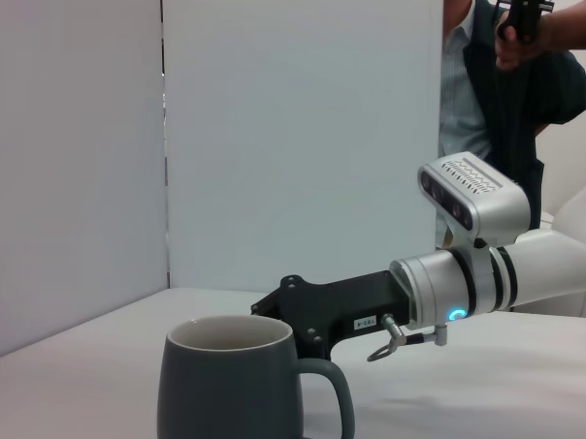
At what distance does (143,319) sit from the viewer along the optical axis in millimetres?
722

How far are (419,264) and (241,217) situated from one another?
440mm

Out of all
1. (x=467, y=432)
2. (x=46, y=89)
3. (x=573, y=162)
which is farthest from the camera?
(x=573, y=162)

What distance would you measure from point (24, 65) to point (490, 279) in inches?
19.33

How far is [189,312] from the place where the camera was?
750 millimetres

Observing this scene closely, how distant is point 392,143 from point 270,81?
0.186 meters

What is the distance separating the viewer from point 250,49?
80.2 cm

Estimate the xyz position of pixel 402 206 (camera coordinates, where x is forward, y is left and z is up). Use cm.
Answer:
(77.4, -14.2, 1.6)

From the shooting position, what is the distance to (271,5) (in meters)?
0.784

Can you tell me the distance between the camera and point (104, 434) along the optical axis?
0.432 metres

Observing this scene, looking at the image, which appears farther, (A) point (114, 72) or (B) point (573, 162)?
(B) point (573, 162)

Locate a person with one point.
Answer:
(502, 95)

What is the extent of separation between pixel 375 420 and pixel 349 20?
1.661 feet

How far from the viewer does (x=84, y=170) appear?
2.282 ft

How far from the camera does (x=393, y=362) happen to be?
57.6 centimetres

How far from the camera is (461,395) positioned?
0.501m

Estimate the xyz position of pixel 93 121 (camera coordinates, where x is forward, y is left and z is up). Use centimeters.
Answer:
(70.6, 23.8, 11.7)

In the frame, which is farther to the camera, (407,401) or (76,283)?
(76,283)
